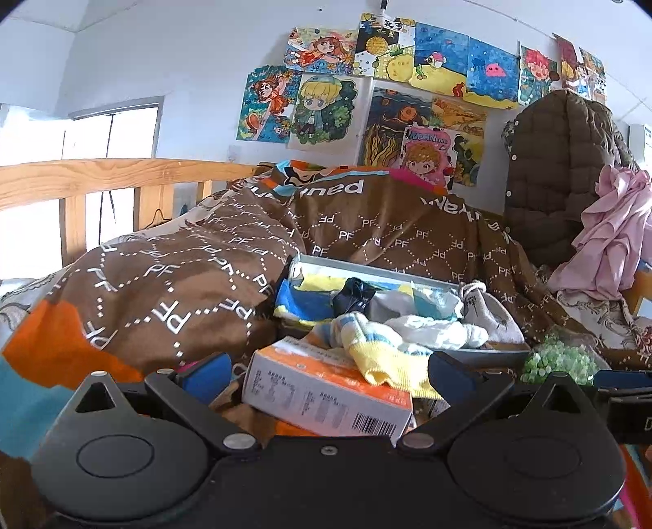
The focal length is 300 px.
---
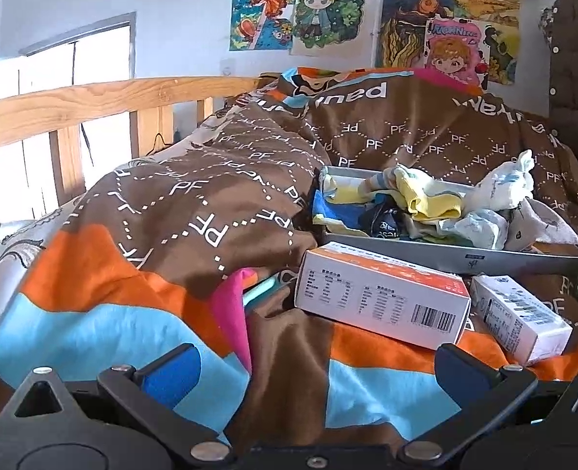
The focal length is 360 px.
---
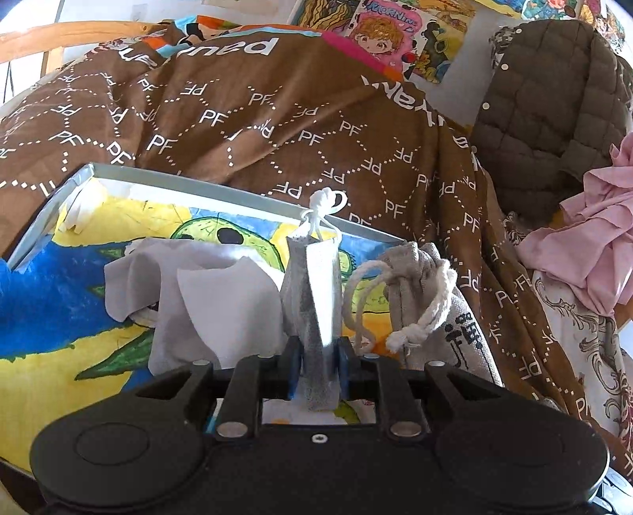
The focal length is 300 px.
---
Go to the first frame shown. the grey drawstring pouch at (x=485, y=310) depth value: 384 mm
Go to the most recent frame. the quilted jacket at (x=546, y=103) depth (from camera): 467 mm
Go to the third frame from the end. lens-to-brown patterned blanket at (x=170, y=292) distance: 258 mm
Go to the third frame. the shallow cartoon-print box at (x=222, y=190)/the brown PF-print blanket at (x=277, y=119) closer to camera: The shallow cartoon-print box
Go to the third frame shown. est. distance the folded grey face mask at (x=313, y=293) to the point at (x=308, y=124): 332 mm
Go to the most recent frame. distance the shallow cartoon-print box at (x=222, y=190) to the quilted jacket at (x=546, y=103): 749 mm
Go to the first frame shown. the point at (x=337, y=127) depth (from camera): 1186 mm
